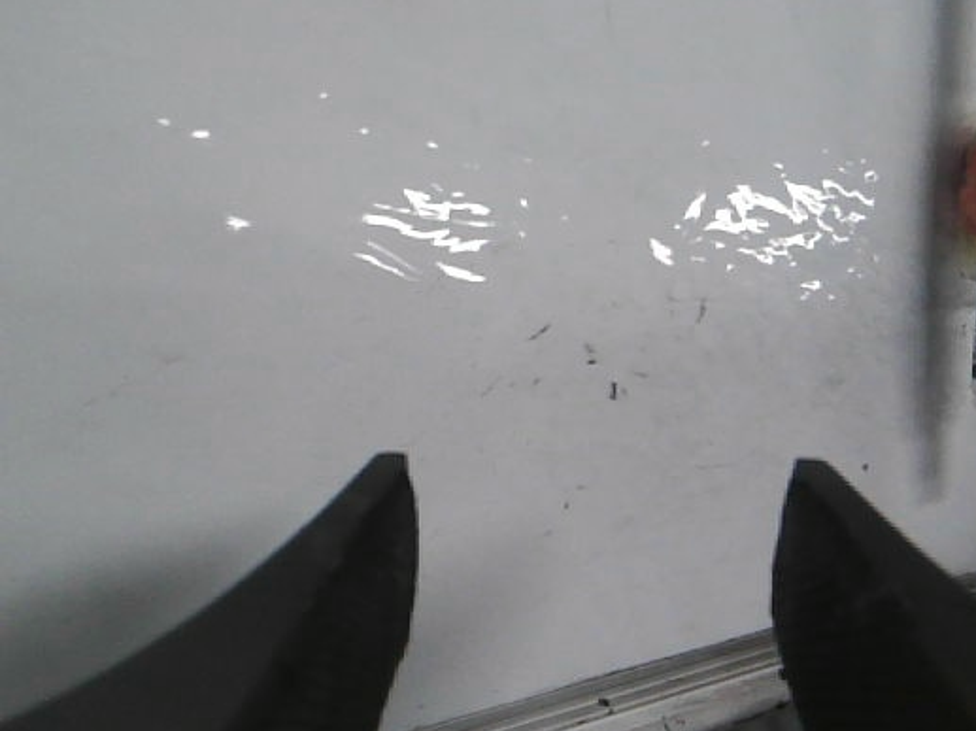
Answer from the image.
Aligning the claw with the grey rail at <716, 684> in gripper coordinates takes 3 cm right and 10 cm down.
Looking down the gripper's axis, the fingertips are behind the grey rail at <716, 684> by 7 cm.
